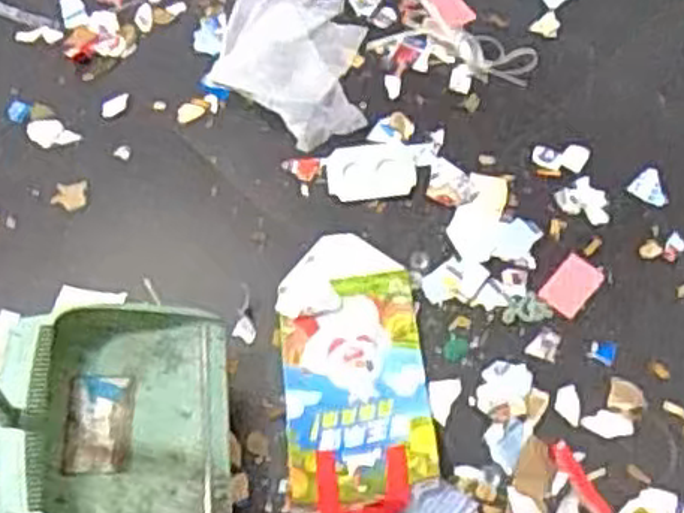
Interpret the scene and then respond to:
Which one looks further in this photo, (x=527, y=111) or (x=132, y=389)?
(x=527, y=111)

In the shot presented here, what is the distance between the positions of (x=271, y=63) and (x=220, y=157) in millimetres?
182

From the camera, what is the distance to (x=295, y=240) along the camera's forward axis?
4.636 ft

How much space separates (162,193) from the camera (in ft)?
4.795

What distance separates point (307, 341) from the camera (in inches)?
51.93

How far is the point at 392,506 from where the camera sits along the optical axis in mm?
1178

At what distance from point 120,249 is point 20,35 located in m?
0.497

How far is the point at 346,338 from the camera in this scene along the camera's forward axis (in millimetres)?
1320

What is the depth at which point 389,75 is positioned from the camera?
153.2 cm

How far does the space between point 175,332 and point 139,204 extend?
0.325 meters

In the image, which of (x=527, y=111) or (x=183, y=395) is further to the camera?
(x=527, y=111)

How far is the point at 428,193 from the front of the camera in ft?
4.644

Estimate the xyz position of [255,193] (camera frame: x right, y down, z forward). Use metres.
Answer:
(-0.129, -0.100, 1.458)

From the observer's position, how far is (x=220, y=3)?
5.357ft

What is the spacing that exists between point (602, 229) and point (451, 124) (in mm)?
284

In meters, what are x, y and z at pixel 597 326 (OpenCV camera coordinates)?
(0.352, 0.092, 1.307)

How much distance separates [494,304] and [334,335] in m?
0.226

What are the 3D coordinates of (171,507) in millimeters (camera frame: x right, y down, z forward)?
(-188, 276, 1125)

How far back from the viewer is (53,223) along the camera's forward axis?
57.25 inches

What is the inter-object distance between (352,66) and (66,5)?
52.9 cm
